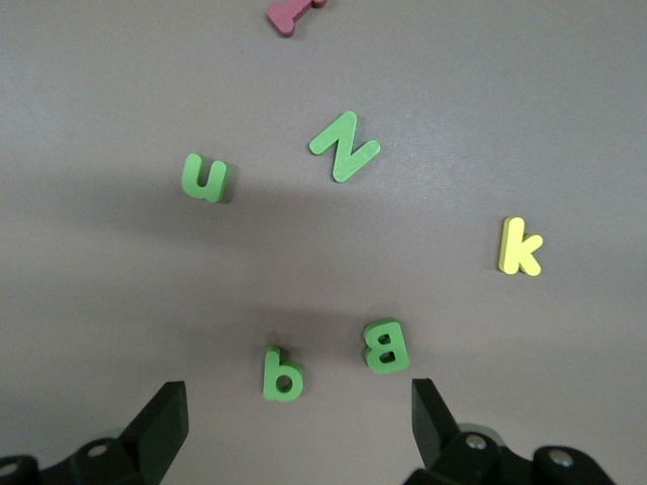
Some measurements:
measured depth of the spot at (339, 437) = 25 cm.
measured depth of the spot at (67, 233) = 23 cm.
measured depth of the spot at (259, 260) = 23 cm.
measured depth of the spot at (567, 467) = 9 cm.
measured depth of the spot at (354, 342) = 24 cm.
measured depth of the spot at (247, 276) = 24 cm.
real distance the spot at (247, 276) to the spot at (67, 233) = 11 cm.
